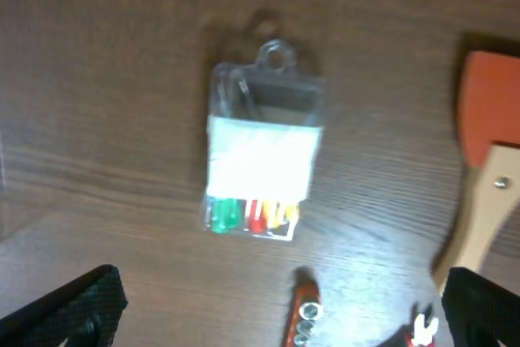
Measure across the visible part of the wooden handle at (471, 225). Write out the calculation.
Real size ≈ 11.8 cm
Endpoints: (436, 283), (519, 149)
Size in pixels = √((519 − 436)² + (283 − 149)²) = 158 px
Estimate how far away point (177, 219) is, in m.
0.25
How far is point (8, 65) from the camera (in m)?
0.22
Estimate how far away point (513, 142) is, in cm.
21.6
